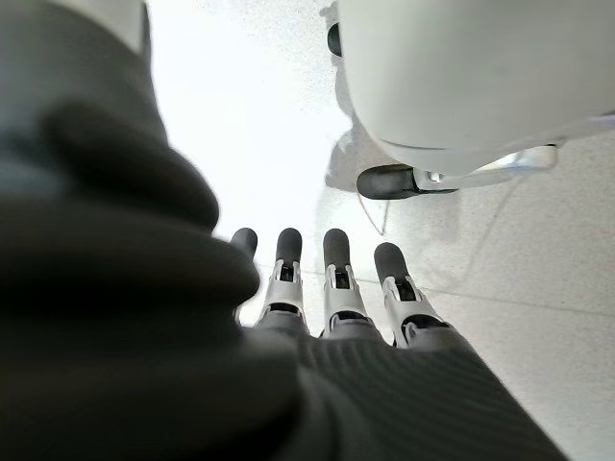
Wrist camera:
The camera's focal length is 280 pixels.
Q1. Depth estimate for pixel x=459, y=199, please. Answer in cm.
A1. 48

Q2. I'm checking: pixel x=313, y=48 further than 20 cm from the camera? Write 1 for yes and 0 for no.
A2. 1

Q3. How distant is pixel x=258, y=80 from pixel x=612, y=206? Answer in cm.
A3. 65

